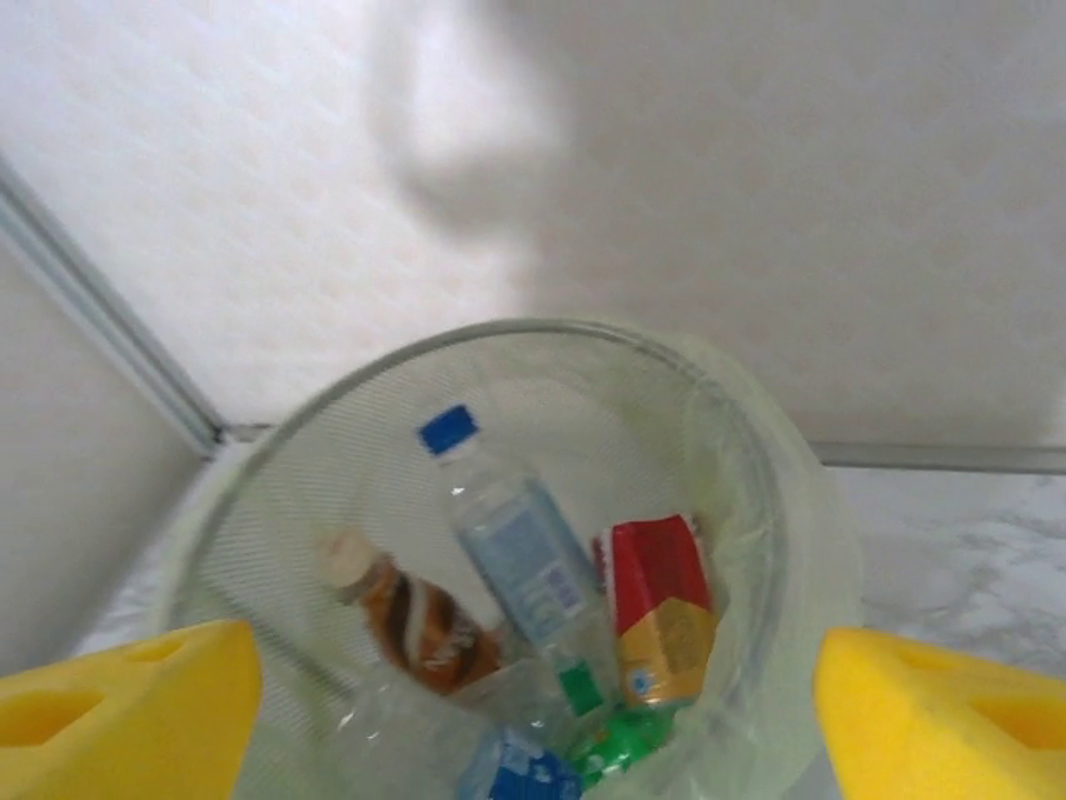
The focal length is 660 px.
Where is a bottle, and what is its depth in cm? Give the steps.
Pixel: (423, 632)
Edge pixels: (377, 640), (433, 584)
Span in pixels = sqrt((433 - 377)^2 + (640 - 584)^2) = 79 px
Actual span: about 4.6 cm
Depth = focal length * actual span / span in pixels = 660 * 4.6 / 79 = 38.4 cm
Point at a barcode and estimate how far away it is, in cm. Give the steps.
Pixel: (557, 579)
Edge pixels: (550, 567), (577, 611)
Span in pixels = sqrt((577 - 550)^2 + (611 - 567)^2) = 52 px
Actual span: about 3.0 cm
Depth = focal length * actual span / span in pixels = 660 * 3.0 / 52 = 38.1 cm
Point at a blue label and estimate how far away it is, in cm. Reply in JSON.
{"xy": [508, 767], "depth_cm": 29.8}
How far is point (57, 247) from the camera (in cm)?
68.3
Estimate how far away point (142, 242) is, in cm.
65.2
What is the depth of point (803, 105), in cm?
39.4
